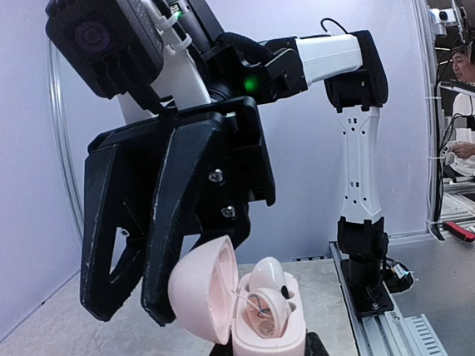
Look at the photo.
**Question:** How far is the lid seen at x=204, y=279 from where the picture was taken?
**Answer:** approximately 7.7 cm

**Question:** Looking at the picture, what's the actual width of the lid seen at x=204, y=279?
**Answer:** approximately 1.8 cm

